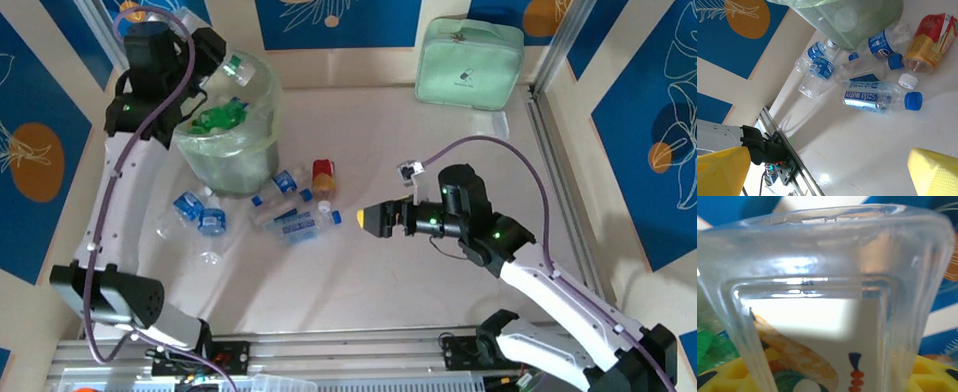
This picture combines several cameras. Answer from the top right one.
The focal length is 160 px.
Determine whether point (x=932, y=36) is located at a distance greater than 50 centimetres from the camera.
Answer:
no
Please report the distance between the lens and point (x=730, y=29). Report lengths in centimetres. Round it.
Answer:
approximately 59 centimetres
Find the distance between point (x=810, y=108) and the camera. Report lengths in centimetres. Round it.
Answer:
approximately 51 centimetres
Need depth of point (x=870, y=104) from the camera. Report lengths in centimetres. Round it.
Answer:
approximately 30 centimetres
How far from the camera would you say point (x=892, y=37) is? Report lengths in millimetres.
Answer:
approximately 331 millimetres
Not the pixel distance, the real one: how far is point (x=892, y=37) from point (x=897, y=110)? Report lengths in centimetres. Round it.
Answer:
approximately 15 centimetres
